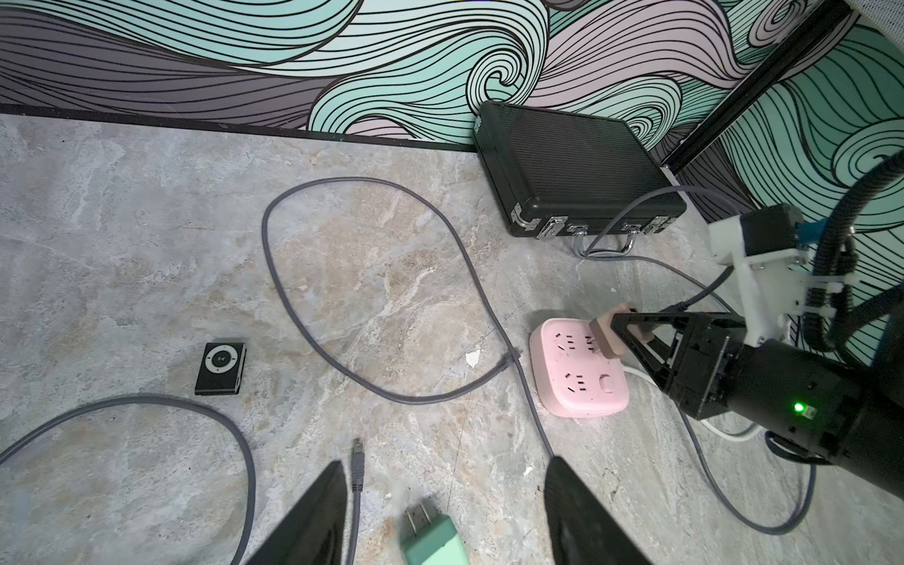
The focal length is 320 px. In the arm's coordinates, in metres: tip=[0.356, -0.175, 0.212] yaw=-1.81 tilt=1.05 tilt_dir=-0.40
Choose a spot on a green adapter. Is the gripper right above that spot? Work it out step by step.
Green adapter: at (432, 537)
Spot straight below the gripper: (380, 490)
Error right in the picture ≈ 0.039 m
Error up in the picture ≈ -0.030 m
Picture right, in the arm's axes = (cos(yaw), sin(yaw)) = (cos(-1.81), sin(-1.81)) = (-0.237, -0.972)
Picture up, in the arm's axes = (-sin(yaw), cos(yaw)) = (0.972, -0.237)
Move = error right × picture right + error up × picture up = 0.039 × (-0.237, -0.972) + (-0.030) × (0.972, -0.237) = (-0.038, -0.031) m
Target = tip + move = (0.356, -0.175) + (-0.038, -0.031) = (0.318, -0.206) m
Length of the move = √((-0.038)² + (-0.031)²) = 0.049 m
Lined up (within 0.02 m)? 0.049 ≥ 0.02, so no
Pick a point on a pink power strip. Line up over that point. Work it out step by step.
Pink power strip: at (581, 387)
Spot straight below the gripper: (380, 490)
Error right in the picture ≈ 0.192 m
Error up in the picture ≈ 0.085 m
Picture right, in the arm's axes = (cos(yaw), sin(yaw)) = (cos(-1.81), sin(-1.81)) = (-0.237, -0.972)
Picture up, in the arm's axes = (-sin(yaw), cos(yaw)) = (0.972, -0.237)
Move = error right × picture right + error up × picture up = 0.192 × (-0.237, -0.972) + 0.085 × (0.972, -0.237) = (0.037, -0.207) m
Target = tip + move = (0.356, -0.175) + (0.037, -0.207) = (0.393, -0.382) m
Length of the move = √(0.037² + (-0.207)²) = 0.210 m
Lined up to begin with (within 0.02 m)? 0.210 ≥ 0.02, so no
